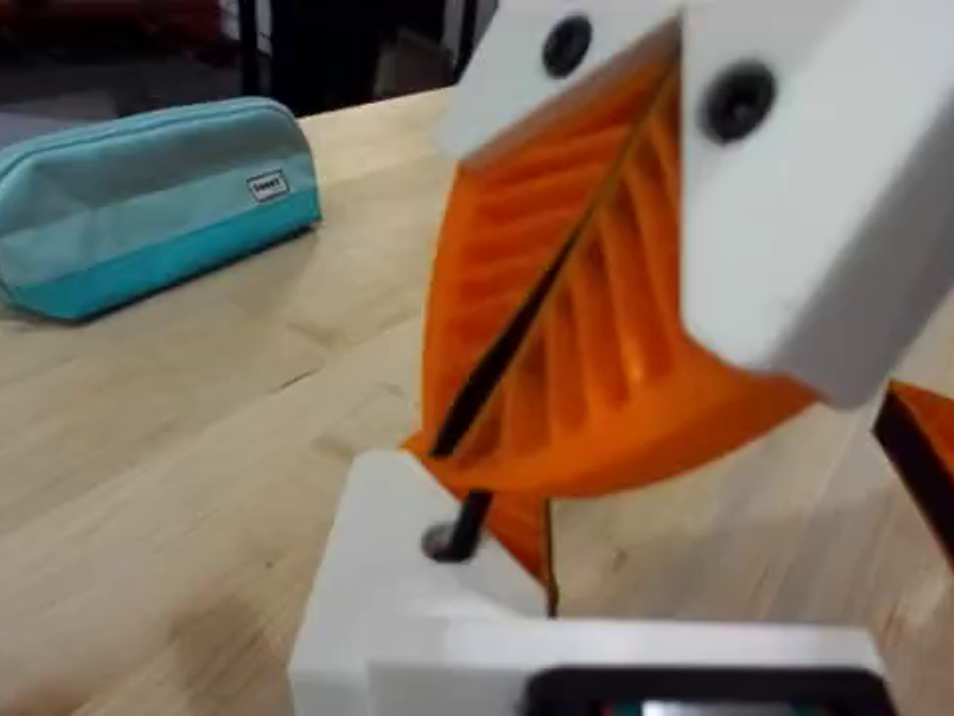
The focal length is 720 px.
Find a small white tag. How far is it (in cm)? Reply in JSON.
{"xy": [269, 187], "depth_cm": 49.3}
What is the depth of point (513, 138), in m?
0.14
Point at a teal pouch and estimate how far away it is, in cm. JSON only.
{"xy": [128, 199], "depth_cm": 42.3}
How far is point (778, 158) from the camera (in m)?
0.09
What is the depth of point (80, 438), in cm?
34.7
